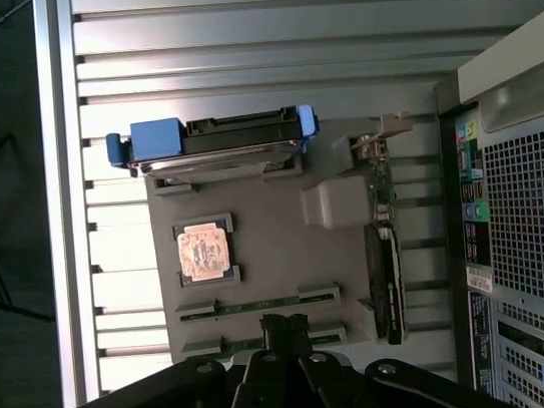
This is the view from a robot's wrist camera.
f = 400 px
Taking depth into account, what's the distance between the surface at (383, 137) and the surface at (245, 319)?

Approximately 20.1 cm

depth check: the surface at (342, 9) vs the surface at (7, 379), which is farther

The surface at (7, 379)

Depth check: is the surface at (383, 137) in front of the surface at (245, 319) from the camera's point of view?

Yes

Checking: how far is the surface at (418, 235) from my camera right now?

Approximately 38.0 cm

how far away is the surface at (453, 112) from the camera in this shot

Approximately 35.1 cm

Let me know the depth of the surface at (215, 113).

Approximately 37.2 cm

